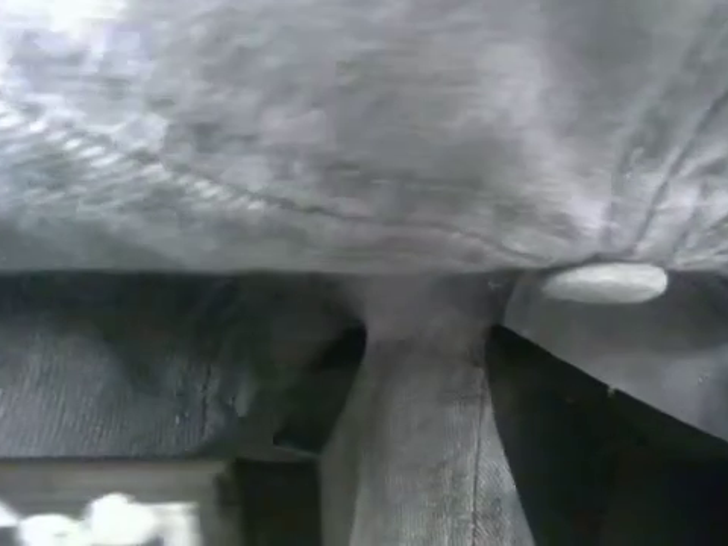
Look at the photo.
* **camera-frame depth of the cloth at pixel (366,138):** 8.8 centimetres
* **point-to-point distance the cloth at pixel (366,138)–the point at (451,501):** 8.1 centimetres
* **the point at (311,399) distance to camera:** 7.1 centimetres
